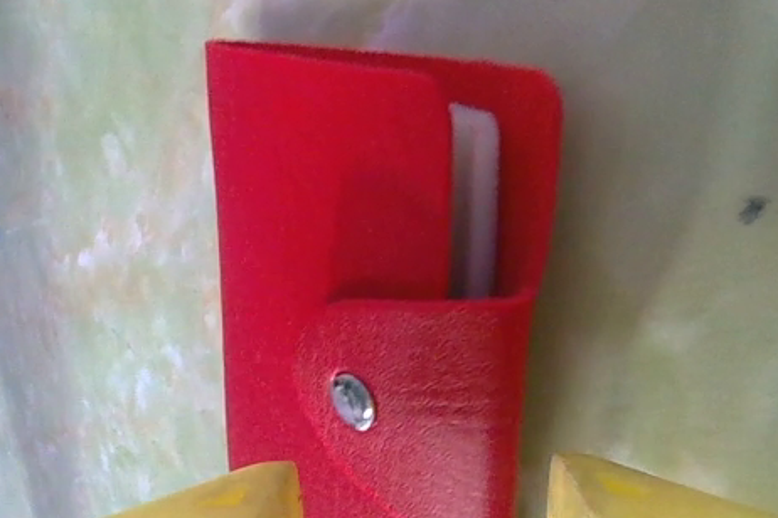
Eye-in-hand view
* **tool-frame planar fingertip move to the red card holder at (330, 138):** 0.6 inches left, then 1.7 inches up
